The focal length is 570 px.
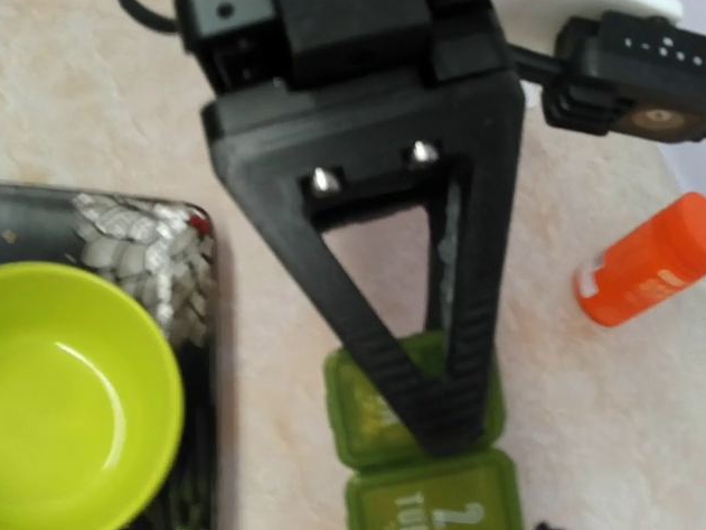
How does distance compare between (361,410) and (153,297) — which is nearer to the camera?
(361,410)

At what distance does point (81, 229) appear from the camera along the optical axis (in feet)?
0.901

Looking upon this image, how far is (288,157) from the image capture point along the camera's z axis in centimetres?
11.0

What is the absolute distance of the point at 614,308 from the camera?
37.8 cm

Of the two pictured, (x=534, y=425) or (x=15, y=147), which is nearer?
(x=15, y=147)

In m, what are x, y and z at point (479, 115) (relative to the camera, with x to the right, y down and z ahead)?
(0.026, -0.030, 0.113)

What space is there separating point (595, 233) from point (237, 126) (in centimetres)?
40.0

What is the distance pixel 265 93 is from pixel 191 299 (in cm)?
18.3

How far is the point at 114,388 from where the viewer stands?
9.50 inches

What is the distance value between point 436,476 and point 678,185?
0.532 m

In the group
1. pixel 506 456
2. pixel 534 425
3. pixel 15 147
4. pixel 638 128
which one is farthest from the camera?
pixel 534 425

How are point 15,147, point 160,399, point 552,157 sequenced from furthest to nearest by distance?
point 552,157, point 15,147, point 160,399

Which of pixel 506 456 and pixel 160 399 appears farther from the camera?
pixel 160 399

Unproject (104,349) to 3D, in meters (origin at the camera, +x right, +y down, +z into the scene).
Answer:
(-0.111, 0.038, 0.241)

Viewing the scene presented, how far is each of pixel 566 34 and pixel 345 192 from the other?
0.270 feet

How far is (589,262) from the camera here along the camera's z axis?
39.9cm

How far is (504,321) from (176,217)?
0.706ft

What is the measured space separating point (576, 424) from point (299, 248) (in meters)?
0.303

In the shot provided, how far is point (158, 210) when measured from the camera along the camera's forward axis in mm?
286

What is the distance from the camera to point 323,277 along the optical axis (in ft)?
0.384

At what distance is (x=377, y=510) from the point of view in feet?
0.409

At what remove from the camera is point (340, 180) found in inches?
4.58

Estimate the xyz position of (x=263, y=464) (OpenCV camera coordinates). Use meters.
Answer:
(-0.044, 0.098, 0.270)
